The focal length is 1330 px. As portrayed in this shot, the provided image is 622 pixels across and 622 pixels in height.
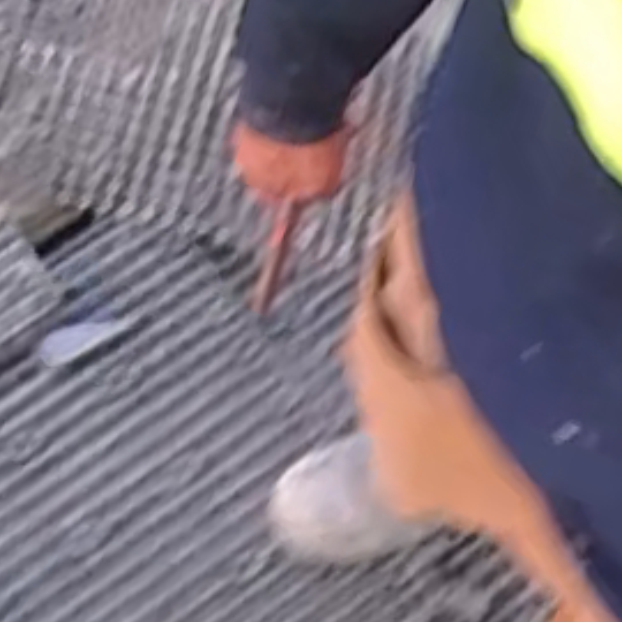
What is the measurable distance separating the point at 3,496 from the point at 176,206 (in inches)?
12.66

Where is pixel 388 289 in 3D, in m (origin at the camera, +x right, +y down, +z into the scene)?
(0.036, -0.010, 0.618)

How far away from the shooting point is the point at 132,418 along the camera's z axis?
4.275 feet

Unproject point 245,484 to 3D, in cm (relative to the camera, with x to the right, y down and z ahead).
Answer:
(-6.3, 16.7, 128.9)

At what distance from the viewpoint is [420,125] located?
508 mm

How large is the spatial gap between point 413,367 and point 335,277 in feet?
2.48

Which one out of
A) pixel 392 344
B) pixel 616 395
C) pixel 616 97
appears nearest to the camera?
pixel 616 97

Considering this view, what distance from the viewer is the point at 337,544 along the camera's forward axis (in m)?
1.22

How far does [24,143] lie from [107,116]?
87 mm

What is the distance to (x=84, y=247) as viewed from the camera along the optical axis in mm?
1318

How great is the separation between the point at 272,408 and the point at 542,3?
1002 millimetres

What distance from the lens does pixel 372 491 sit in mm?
1213

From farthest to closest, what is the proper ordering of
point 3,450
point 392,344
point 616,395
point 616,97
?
1. point 3,450
2. point 392,344
3. point 616,395
4. point 616,97

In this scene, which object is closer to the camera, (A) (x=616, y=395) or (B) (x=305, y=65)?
(A) (x=616, y=395)

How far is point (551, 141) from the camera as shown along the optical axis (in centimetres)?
34.9

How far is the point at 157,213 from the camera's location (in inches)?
51.45

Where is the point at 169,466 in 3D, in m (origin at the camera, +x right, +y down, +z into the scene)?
(-0.136, 0.149, 1.293)

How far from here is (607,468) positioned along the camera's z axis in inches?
16.44

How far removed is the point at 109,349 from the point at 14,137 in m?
0.23

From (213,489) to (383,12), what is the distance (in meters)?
0.79

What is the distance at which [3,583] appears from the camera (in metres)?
1.26

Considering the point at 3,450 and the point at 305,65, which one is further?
the point at 3,450

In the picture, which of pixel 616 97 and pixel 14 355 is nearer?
pixel 616 97
